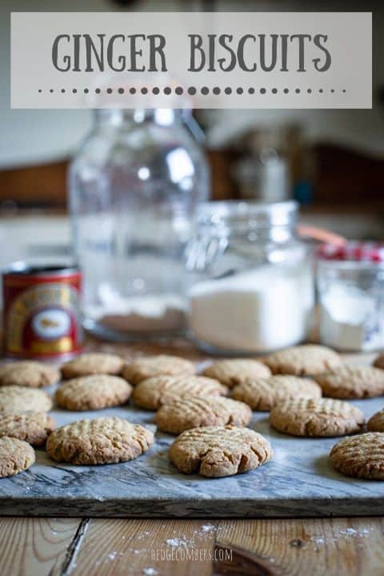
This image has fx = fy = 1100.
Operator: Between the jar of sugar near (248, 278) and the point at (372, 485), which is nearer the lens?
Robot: Going with the point at (372, 485).
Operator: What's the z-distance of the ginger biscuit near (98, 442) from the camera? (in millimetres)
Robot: 755 millimetres, roughly.
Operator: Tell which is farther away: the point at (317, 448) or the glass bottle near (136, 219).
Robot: Probably the glass bottle near (136, 219).
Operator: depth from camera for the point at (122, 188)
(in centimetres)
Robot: It's 110.3 centimetres away.
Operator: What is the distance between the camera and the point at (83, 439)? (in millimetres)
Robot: That's 756 millimetres.
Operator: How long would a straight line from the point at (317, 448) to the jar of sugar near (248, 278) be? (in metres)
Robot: It's about 0.250 metres.
